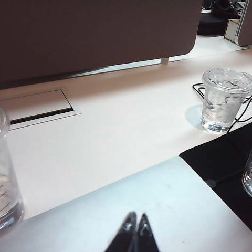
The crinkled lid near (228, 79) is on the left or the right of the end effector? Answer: Right.
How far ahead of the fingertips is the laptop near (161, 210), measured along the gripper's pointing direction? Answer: Approximately 15.3 cm.
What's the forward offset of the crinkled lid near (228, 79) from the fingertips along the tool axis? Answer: Approximately 35.8 cm.
